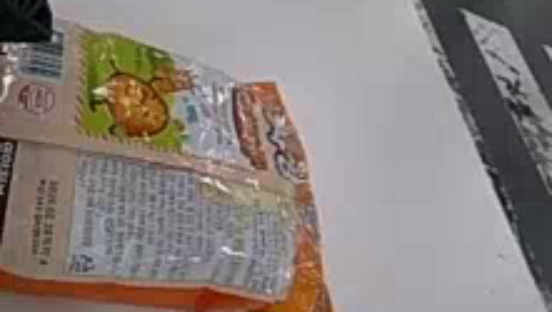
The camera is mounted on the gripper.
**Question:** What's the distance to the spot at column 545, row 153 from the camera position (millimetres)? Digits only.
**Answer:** 2484

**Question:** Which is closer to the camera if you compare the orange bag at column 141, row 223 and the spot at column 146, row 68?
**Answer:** orange bag at column 141, row 223

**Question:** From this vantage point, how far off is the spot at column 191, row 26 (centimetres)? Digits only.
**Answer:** 42.1

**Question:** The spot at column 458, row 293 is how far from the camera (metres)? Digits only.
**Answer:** 0.418

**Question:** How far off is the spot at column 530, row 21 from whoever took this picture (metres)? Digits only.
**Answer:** 3.339

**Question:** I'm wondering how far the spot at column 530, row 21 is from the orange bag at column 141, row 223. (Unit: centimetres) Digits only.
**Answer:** 358.1

